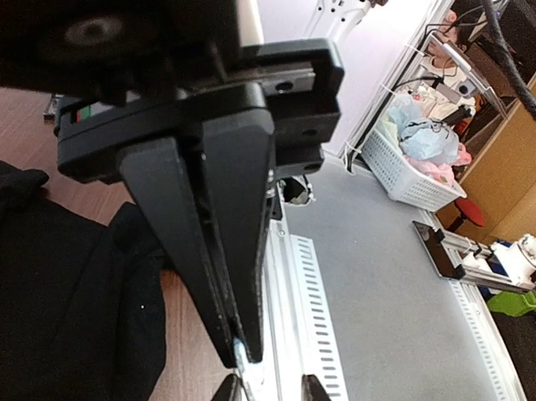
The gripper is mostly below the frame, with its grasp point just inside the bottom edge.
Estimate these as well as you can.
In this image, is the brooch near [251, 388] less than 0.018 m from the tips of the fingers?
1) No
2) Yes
2
